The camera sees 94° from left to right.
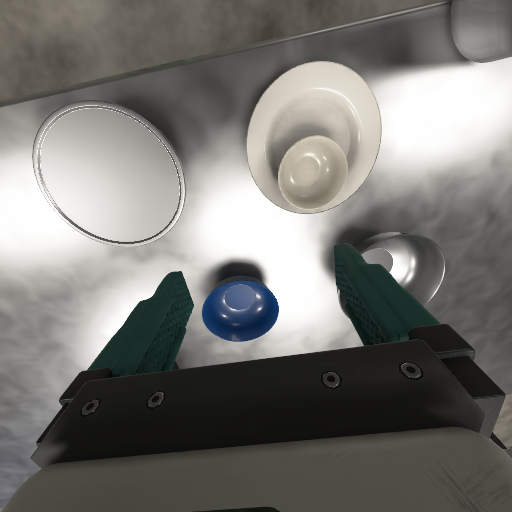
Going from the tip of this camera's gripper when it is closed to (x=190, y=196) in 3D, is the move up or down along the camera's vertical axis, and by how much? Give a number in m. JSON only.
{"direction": "up", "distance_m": 0.099}

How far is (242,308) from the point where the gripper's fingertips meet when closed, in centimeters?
29.3

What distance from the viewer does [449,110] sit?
1.066ft

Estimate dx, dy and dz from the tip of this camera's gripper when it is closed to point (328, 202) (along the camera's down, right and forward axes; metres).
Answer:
(-0.085, 0.095, 0.166)

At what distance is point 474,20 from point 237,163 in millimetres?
299

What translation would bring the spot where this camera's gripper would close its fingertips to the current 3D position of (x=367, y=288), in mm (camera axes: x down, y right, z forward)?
(0, 44, -54)

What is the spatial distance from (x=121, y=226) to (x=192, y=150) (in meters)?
0.135

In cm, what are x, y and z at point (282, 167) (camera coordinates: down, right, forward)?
(-11.7, 3.5, 31.5)

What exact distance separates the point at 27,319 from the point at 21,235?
16.1cm

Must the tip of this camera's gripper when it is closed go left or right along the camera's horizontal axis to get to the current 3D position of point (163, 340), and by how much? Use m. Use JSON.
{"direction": "left", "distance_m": 0.047}

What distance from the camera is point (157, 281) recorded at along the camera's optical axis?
15.70 inches

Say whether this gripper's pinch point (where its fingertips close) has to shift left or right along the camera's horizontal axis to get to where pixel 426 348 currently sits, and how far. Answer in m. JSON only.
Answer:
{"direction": "right", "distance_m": 0.039}

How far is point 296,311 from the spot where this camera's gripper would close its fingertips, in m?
0.327

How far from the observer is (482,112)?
330 millimetres

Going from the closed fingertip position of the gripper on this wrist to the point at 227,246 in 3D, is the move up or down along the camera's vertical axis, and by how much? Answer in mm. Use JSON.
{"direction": "up", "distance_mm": 29}

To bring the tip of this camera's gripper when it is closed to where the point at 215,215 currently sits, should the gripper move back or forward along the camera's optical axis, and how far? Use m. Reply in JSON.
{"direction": "forward", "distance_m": 0.205}

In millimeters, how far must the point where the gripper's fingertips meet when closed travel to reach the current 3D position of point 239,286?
263

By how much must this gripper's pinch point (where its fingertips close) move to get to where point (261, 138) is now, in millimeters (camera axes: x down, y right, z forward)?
(-163, 5, 150)

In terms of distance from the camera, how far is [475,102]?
1.062 feet

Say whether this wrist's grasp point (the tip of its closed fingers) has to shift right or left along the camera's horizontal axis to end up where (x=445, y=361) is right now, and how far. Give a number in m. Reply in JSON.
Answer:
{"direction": "right", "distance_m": 0.049}
